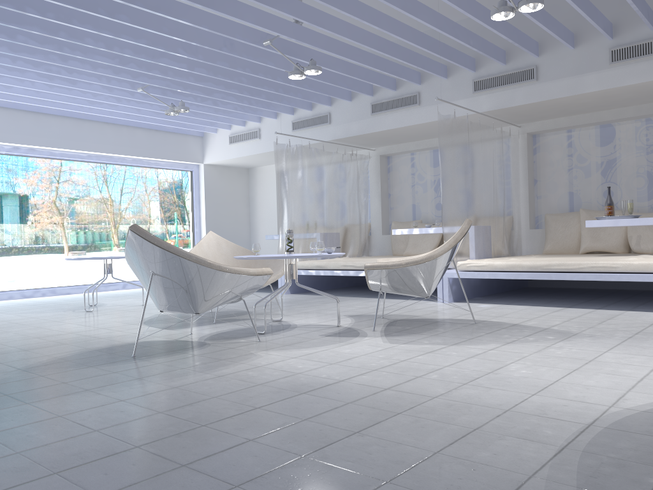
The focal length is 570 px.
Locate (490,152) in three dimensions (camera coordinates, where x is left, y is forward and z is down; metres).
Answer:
(-1.82, 6.31, -1.03)

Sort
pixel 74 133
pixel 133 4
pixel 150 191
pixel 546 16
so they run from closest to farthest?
1. pixel 133 4
2. pixel 546 16
3. pixel 74 133
4. pixel 150 191

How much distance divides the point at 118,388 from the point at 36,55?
4236mm

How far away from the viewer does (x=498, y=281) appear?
6278 millimetres

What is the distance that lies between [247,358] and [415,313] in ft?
6.66

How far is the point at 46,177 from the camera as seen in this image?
365 inches

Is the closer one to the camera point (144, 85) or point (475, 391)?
point (475, 391)

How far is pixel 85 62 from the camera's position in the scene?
5787 millimetres

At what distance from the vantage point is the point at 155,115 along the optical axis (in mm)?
7992

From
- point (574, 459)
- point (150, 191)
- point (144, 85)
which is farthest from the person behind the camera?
point (150, 191)

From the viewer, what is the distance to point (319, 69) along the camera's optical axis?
17.5ft

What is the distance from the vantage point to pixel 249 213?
10249mm

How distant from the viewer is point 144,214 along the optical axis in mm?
10620

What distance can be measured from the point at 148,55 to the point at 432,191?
4227 mm

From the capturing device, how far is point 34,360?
319 centimetres

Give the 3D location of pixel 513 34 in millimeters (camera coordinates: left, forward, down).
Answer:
(-1754, 5318, -1976)

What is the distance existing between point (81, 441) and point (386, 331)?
235 centimetres

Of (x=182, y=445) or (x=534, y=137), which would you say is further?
(x=534, y=137)

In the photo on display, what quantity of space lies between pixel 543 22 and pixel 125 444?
4.80 m

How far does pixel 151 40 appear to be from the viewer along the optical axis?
5178 mm

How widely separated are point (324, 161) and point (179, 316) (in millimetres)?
3322

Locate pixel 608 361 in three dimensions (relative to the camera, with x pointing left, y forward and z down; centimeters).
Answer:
(-136, 274, 56)
